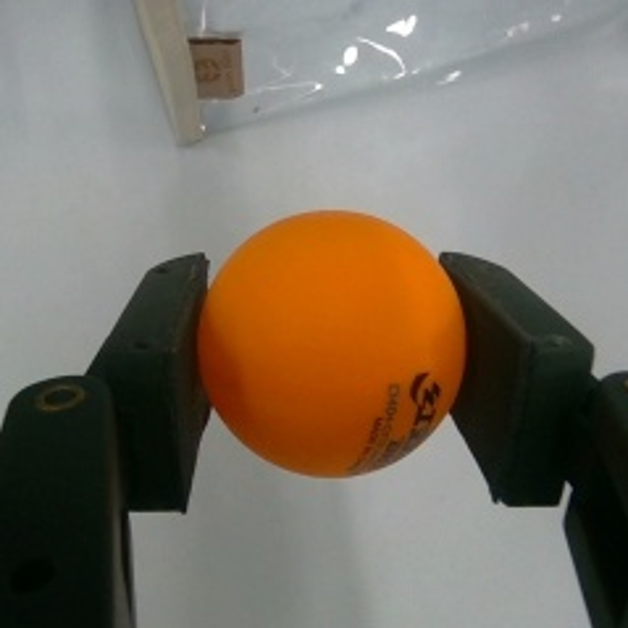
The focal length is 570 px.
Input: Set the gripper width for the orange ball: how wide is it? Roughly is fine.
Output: 4cm.
